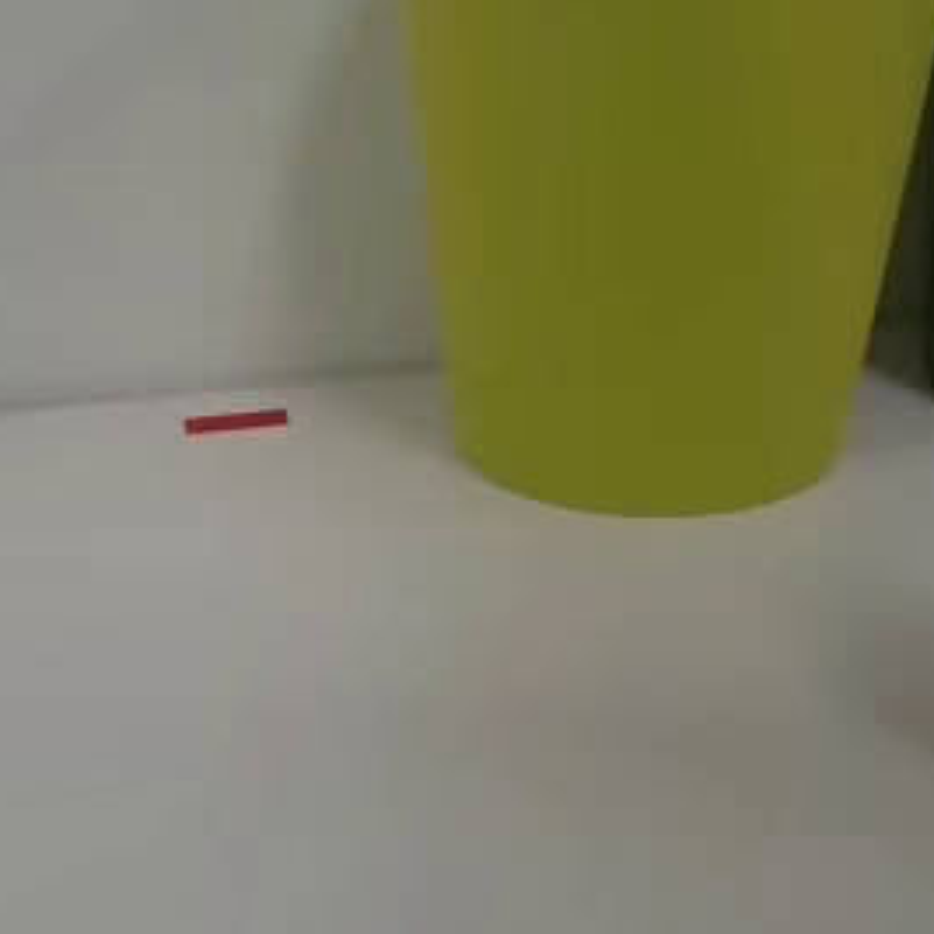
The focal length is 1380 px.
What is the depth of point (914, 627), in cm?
43.1
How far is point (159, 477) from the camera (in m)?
0.563
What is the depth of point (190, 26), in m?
0.563
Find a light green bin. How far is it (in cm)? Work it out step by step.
Position in the image: (666, 141)
Edges: (429, 179), (907, 151)
Apparent span = √((907 − 429)² + (179 − 151)²) = 479 px
Actual span ≈ 16.3 cm
Distance from the camera = focal length × actual span ÷ apparent span = 1380 × 16.3 ÷ 479 = 47.0 cm
